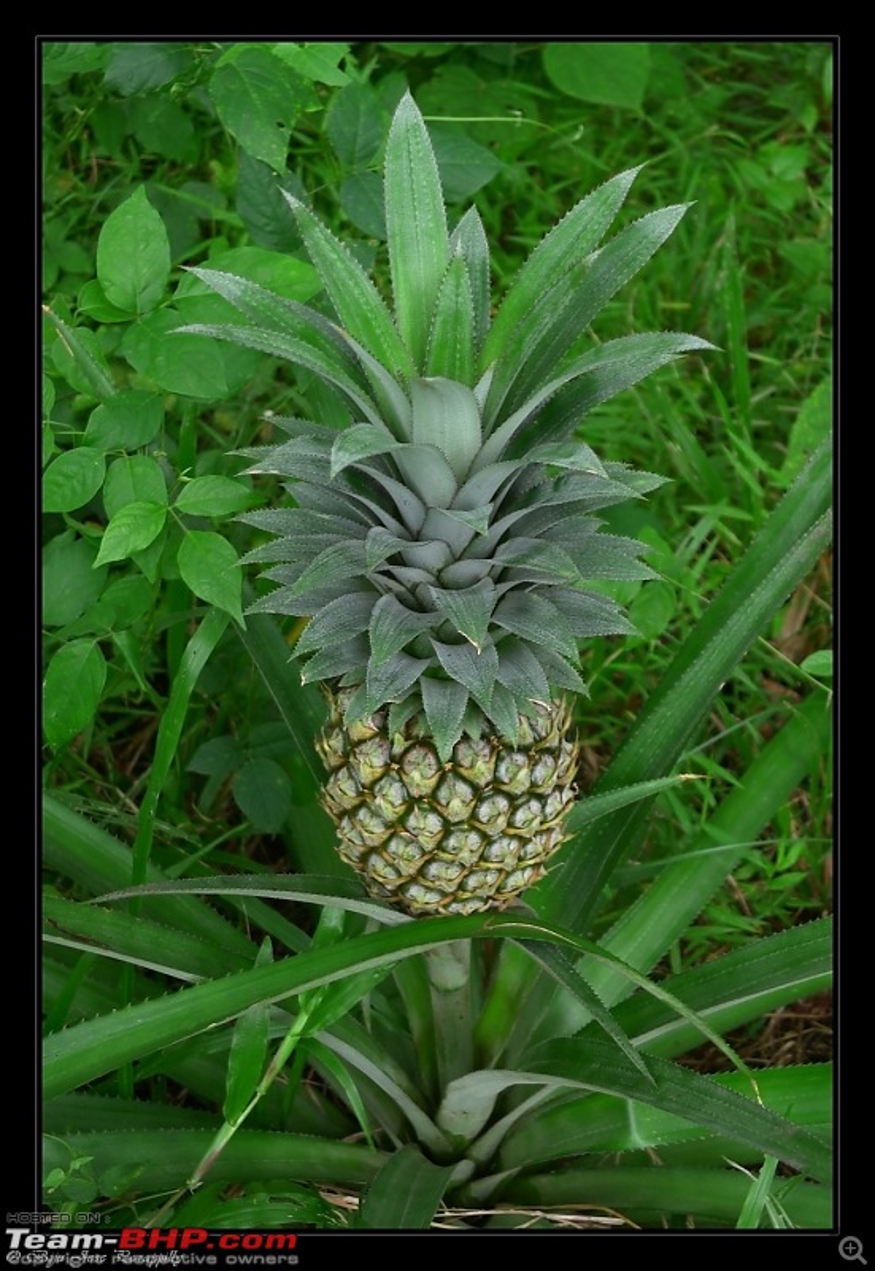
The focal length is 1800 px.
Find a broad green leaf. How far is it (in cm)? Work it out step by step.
Position in the image: (413, 224)
Edges: (407, 94), (420, 364)
Apparent size = √((420 − 407)² + (364 − 94)²) = 270 px
Real size ≈ 10.8 cm
Distance = focal length × real size ÷ apparent size = 1800 × 10.8 ÷ 270 = 72.0 cm
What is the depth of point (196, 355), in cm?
84.7
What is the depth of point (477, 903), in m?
0.794
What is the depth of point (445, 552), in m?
0.743
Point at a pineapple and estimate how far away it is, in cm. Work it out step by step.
Position in the image: (453, 526)
Edges: (408, 94), (440, 907)
Apparent size = √((440 − 408)² + (907 − 94)²) = 814 px
Real size ≈ 33.4 cm
Distance = focal length × real size ÷ apparent size = 1800 × 33.4 ÷ 814 = 73.9 cm
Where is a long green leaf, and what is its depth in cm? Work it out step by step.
Position in the image: (694, 682)
Edges: (551, 915), (828, 444)
Apparent size = √((828 − 551)² + (915 − 444)²) = 546 px
Real size ≈ 26.5 cm
Distance = focal length × real size ÷ apparent size = 1800 × 26.5 ÷ 546 = 87.4 cm
